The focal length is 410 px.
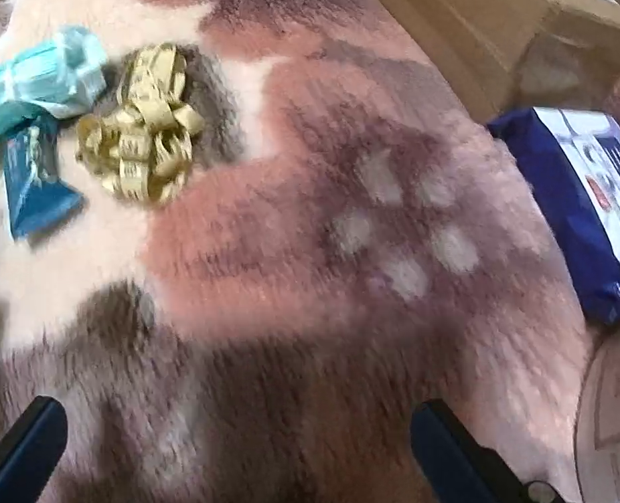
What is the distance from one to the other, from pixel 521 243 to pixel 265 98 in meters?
0.118

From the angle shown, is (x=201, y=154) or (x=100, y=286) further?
(x=201, y=154)

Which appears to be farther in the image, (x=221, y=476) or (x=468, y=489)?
(x=221, y=476)

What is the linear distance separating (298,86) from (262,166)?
0.046 m

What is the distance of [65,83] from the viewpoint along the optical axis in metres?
0.152

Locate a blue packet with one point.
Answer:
[594,201]

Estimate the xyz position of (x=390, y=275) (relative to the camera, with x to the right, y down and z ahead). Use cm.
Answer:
(2.6, 0.7, 13.3)

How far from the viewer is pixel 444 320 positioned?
0.129 metres

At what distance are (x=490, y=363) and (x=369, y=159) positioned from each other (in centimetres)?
8.3

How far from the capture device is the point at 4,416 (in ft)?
0.382

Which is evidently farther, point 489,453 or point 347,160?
point 347,160

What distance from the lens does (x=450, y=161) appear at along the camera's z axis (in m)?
0.154

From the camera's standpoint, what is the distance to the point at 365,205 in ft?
0.466

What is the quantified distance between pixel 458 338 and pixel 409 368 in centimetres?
1.9

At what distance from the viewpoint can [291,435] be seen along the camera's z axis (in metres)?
0.119

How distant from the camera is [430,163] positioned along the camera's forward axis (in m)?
0.151

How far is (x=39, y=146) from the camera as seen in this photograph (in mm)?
148

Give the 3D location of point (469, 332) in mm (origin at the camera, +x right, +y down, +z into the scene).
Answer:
(54, 25, 128)
